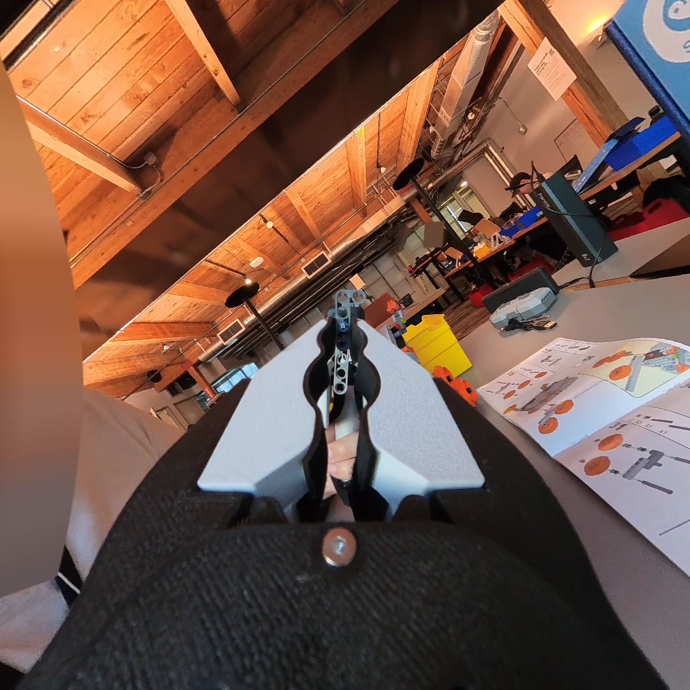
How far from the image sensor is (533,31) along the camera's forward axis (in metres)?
2.492

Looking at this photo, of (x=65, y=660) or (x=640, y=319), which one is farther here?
(x=640, y=319)

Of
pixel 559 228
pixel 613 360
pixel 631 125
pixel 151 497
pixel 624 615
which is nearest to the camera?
pixel 151 497

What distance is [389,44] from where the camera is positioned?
258.7 cm

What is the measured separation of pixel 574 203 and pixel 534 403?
457 millimetres

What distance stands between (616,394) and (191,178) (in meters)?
3.524

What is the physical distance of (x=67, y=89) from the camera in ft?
6.679

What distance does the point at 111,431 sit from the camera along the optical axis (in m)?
0.316

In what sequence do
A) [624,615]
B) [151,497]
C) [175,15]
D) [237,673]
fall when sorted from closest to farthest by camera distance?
1. [237,673]
2. [151,497]
3. [624,615]
4. [175,15]

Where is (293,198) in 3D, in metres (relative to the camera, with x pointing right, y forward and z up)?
(-0.805, 4.486, 2.275)

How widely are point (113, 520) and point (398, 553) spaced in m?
0.329

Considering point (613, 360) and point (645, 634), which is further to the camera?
point (613, 360)

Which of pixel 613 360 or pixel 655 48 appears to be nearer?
pixel 655 48

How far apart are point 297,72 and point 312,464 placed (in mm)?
3645

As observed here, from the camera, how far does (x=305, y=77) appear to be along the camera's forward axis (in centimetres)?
265.7

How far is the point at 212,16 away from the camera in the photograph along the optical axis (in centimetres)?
220.8

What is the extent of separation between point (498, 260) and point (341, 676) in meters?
3.834

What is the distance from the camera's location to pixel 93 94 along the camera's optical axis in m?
2.151

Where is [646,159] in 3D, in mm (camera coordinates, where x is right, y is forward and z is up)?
(1577, 1513, 970)

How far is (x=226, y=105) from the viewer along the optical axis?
2735 mm

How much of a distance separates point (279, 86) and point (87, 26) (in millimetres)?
1383

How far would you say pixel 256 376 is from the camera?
0.314ft

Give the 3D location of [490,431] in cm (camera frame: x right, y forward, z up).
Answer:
(3.8, 7.6, -2.3)
